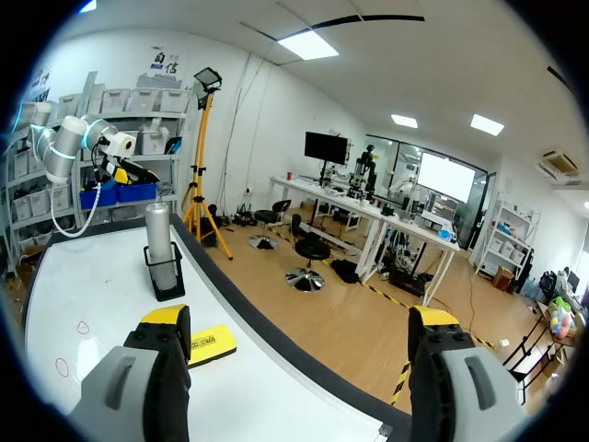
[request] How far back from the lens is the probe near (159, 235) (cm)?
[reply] 29 cm
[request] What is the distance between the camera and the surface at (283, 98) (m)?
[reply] 2.81 m
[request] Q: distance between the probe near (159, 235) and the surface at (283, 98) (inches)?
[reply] 132 in
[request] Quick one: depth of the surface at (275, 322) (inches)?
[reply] 50 in
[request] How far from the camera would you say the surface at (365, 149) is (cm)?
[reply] 549 cm
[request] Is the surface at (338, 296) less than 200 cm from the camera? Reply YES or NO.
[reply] YES
